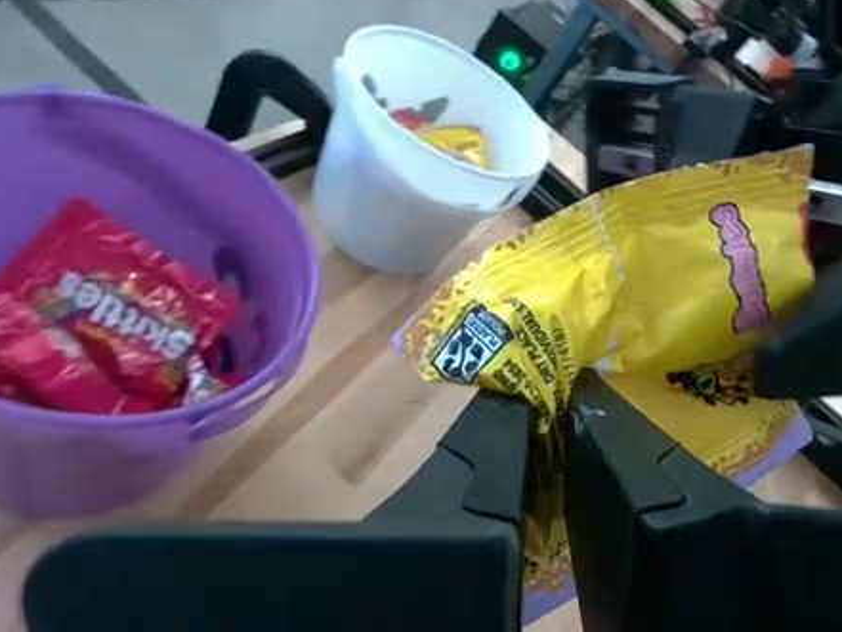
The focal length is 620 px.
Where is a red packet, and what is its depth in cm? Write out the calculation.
Location: (146, 314)
Opposite edges: (35, 239), (197, 354)
Size in pixels = sqrt((197 - 35)**2 + (354 - 239)**2) = 199 px
Actual size ~ 7.8 cm
Depth = focal length * actual size / size in pixels = 620 * 7.8 / 199 = 24.3 cm
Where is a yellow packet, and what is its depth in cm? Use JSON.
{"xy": [461, 142], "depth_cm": 45.7}
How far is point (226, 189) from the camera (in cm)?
27.7
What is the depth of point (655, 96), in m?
0.195
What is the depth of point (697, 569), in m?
0.046
